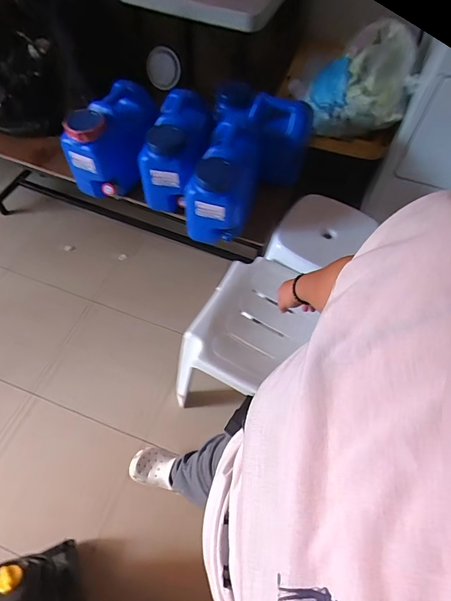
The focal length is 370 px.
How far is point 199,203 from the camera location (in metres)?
0.983

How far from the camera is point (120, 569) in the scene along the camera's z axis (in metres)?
1.014

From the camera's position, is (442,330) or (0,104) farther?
(0,104)

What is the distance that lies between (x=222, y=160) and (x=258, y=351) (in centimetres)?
51.4

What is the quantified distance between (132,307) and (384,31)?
56.82 inches

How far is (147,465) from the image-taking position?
1081 millimetres

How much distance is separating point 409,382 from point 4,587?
965 millimetres

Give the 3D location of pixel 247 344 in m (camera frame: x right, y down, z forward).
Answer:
(0.058, 0.114, 0.974)

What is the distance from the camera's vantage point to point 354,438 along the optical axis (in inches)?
8.87

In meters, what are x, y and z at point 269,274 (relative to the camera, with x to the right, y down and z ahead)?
(0.129, -0.076, 1.082)

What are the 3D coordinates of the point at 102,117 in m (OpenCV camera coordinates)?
(-0.351, -0.522, 1.063)

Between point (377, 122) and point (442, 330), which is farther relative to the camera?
point (377, 122)

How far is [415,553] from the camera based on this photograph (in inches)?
7.00

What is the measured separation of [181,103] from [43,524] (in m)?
1.313

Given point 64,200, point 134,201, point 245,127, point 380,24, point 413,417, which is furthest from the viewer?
point 64,200

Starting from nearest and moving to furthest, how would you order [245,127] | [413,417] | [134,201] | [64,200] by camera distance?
[413,417]
[245,127]
[134,201]
[64,200]

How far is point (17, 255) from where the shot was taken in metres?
1.583

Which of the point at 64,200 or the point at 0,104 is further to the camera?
the point at 64,200

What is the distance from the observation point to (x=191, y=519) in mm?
1195

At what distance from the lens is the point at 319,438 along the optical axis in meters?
0.245

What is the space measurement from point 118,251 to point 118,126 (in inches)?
22.74

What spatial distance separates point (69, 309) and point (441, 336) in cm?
148.0

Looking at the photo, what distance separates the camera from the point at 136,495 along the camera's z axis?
3.893ft
